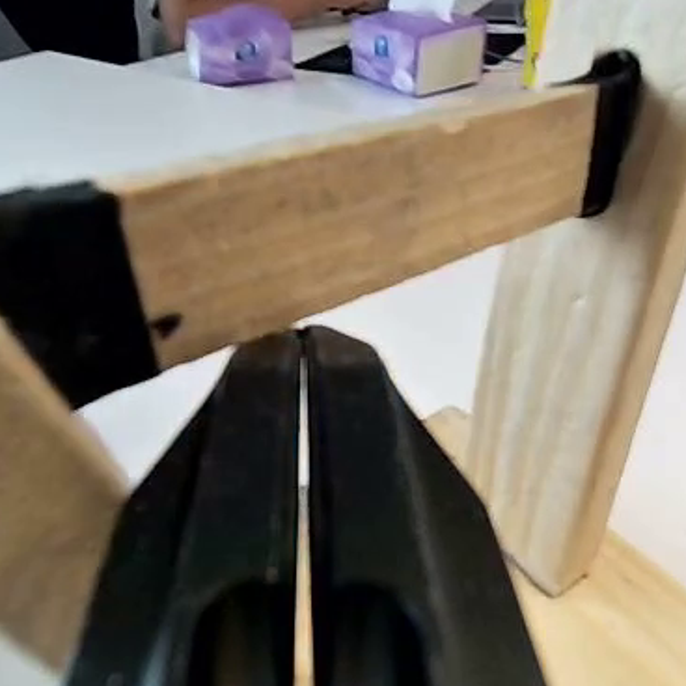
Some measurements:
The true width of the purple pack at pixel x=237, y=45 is 3.5 in.
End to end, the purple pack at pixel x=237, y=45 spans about 4.9 in.
